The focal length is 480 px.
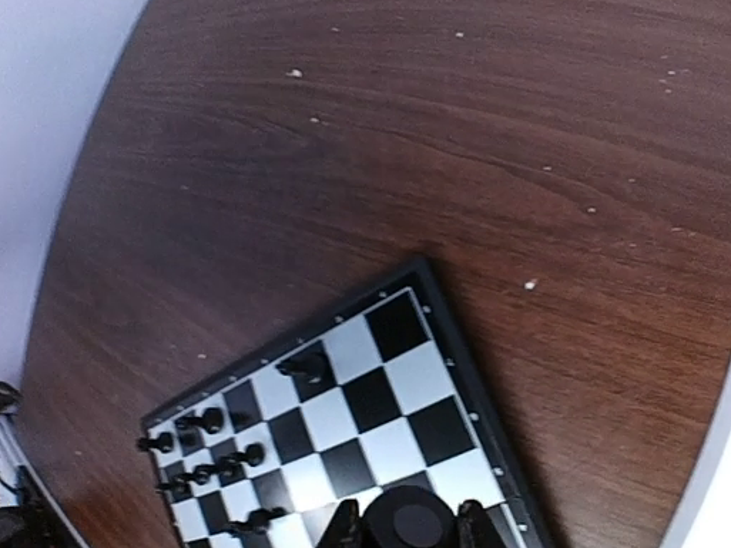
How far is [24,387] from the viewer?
54.0 cm

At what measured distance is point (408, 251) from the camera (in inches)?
11.47

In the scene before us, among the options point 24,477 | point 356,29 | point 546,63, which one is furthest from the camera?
point 24,477

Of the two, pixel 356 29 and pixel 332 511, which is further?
pixel 356 29

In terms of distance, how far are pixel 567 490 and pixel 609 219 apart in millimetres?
147

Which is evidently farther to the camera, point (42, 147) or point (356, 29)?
point (42, 147)

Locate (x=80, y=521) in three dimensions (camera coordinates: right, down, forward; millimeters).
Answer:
(-326, 278, 434)

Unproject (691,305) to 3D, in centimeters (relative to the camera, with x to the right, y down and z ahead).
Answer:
(16.5, 1.7, 20.6)

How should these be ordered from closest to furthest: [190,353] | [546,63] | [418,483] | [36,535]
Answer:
1. [418,483]
2. [546,63]
3. [190,353]
4. [36,535]

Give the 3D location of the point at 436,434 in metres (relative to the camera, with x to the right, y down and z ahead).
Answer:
(0.037, 0.086, 0.246)

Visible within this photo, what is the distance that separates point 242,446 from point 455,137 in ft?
0.81

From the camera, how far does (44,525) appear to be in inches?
17.70

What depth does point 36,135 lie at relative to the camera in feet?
1.74

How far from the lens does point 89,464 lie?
43.2cm

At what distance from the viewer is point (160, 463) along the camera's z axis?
350 mm

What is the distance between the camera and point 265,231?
35.1 centimetres

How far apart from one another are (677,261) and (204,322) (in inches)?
13.00

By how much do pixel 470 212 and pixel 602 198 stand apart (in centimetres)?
7.7

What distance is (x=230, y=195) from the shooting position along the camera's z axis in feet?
1.24

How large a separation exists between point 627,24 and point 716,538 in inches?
11.87

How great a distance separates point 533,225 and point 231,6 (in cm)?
39.3

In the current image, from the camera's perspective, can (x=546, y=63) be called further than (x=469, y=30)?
No

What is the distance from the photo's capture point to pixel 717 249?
0.20 metres
